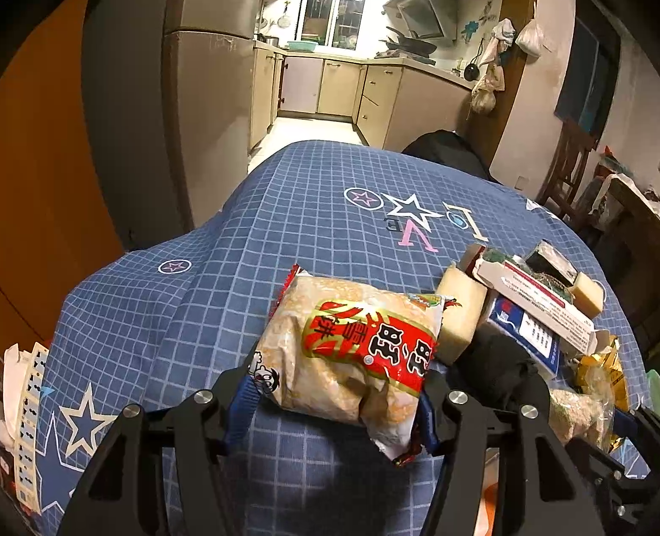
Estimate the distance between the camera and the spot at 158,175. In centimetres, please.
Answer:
~55.2 cm.
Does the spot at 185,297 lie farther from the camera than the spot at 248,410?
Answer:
Yep.
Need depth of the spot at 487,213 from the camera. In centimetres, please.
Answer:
~30.7 cm.
